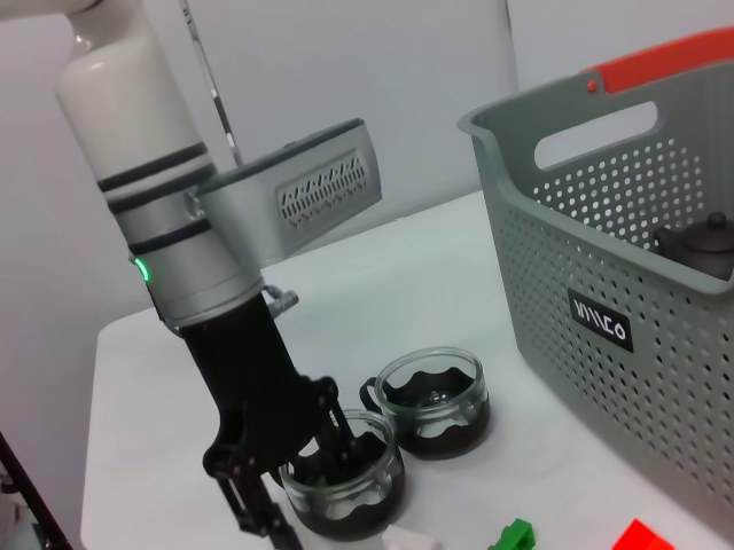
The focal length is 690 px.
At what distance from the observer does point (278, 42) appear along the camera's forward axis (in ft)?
2.57

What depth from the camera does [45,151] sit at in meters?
0.76

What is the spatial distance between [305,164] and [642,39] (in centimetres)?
51.5

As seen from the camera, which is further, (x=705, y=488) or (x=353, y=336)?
(x=353, y=336)

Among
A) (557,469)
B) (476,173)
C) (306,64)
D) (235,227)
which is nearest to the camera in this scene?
(235,227)

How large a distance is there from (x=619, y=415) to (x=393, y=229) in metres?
0.49

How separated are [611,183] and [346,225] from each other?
39.7 centimetres

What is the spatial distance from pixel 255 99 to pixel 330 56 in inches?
3.95

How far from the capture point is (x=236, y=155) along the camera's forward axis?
82.0 cm

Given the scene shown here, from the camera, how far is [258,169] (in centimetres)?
32.3

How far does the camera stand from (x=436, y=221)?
85.2 centimetres

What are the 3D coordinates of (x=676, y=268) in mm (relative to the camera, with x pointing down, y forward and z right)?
(-4, 305, 131)

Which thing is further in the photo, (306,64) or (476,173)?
(476,173)

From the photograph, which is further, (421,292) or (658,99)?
(421,292)

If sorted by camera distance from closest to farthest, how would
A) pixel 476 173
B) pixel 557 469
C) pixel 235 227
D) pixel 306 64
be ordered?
pixel 235 227, pixel 557 469, pixel 306 64, pixel 476 173

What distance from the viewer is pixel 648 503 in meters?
0.39

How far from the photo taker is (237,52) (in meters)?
0.78

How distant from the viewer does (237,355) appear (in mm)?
358

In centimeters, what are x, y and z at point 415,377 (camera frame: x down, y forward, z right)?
(7.3, 50.5, 3.0)

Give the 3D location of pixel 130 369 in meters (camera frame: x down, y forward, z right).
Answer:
(0.093, 0.705, -0.247)

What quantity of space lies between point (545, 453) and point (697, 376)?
0.486 feet

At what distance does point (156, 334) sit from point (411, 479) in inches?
16.25

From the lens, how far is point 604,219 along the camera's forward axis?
576mm
